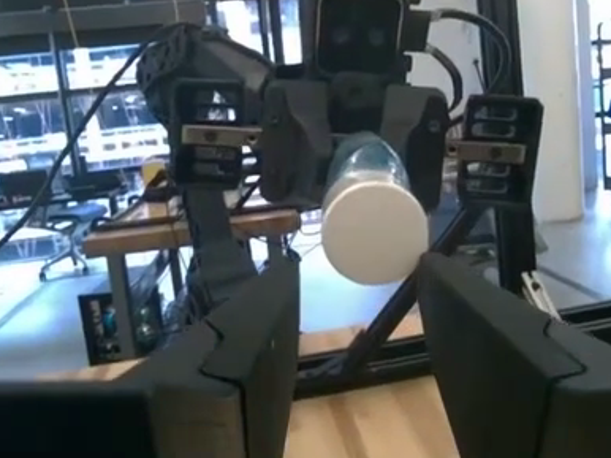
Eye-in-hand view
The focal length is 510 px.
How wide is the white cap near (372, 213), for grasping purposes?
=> ~23 millimetres.
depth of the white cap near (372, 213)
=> ~111 millimetres.
